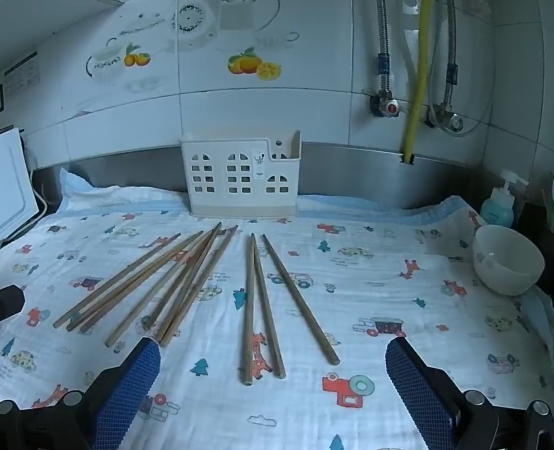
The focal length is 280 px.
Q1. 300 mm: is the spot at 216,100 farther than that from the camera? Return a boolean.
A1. True

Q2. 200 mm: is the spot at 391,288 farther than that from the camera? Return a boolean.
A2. True

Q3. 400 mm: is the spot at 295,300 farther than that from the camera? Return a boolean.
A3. False

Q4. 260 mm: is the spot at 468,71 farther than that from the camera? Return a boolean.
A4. True

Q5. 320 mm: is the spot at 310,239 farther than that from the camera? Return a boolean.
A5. True

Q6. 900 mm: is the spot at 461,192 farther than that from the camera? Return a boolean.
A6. False

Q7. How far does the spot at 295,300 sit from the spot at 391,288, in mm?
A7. 123 mm.

